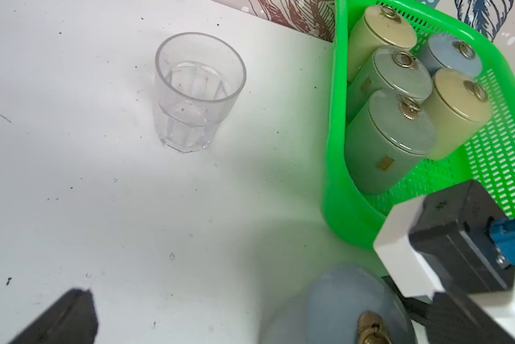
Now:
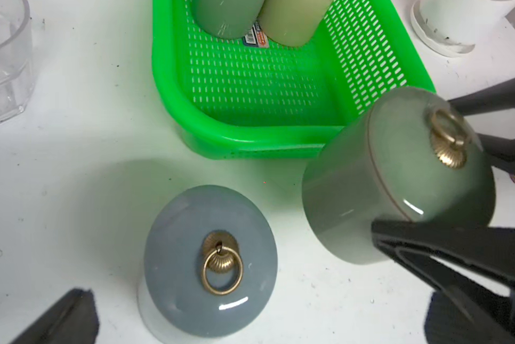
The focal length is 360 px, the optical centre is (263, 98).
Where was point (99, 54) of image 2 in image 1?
[266, 118]
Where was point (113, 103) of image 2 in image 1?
[270, 162]
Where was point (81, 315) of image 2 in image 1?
on the gripper
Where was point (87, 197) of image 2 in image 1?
[239, 236]
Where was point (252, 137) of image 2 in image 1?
hidden
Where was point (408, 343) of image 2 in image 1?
out of view
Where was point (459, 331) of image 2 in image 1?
on the gripper
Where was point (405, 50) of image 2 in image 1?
out of view
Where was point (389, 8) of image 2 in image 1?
out of view
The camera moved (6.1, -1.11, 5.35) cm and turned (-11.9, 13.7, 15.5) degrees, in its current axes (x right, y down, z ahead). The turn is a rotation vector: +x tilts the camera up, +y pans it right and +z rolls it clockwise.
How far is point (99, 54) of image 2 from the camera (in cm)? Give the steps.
Same point in image 1: (266, 118)
Lens distortion: small
Without the rotation = (266, 118) rotated by (11.9, -13.7, -15.5) degrees = (174, 53)
Shift in x = 174 - 99 = 75 px
Pixels from centre = 174 - 263 = -89 px
Depth = (focal length * move right - pixels from centre * move ahead) / shift = (360 * 6.1 - (-89) * 5.35) / 75 = (2196 - (-476.15)) / 75 = 2672.15 / 75 = 35.6 cm
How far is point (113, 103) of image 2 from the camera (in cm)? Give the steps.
Same point in image 1: (270, 162)
Lens distortion: small
Without the rotation = (270, 162) rotated by (11.9, -13.7, -15.5) degrees = (191, 95)
Shift in x = 191 - 113 = 78 px
Pixels from centre = 191 - 263 = -72 px
Depth = (focal length * move right - pixels from centre * move ahead) / shift = (360 * 6.1 - (-72) * 5.35) / 78 = (2196 - (-385.2)) / 78 = 2581.2 / 78 = 33.1 cm
